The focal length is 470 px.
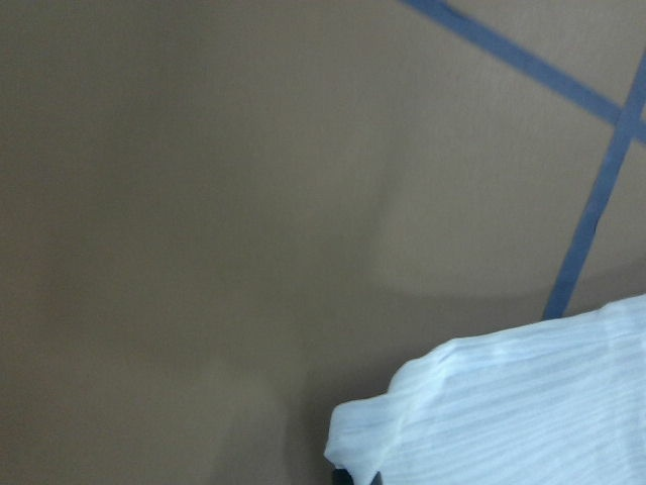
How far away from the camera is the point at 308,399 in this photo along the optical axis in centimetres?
19.4

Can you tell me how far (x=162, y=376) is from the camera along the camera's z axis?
0.602ft

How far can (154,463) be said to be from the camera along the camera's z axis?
7.18 inches

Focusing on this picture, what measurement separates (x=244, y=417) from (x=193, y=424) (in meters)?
0.020

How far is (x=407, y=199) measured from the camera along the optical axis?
0.203 metres

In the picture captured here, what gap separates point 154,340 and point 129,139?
3.07 inches

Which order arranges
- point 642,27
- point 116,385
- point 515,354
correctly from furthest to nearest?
1. point 642,27
2. point 515,354
3. point 116,385

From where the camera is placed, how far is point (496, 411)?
0.658 feet

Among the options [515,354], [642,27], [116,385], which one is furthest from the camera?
[642,27]

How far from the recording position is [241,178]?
0.188 metres

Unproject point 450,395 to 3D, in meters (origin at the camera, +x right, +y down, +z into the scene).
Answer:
(0.052, 0.061, 0.192)

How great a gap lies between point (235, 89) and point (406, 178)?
0.080 m

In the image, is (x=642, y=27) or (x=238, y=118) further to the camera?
(x=642, y=27)

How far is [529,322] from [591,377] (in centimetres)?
4.1

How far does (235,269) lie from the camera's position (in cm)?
18.8

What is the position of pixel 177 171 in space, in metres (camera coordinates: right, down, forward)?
(-0.057, -0.029, 0.184)

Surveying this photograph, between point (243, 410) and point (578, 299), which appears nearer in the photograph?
point (243, 410)

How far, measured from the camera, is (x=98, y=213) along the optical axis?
179 mm

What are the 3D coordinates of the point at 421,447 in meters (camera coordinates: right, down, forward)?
(0.039, 0.081, 0.188)

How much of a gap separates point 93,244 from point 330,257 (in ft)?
0.303

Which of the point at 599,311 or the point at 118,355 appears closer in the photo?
the point at 118,355

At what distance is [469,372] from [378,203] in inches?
3.16

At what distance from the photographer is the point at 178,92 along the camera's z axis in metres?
0.183
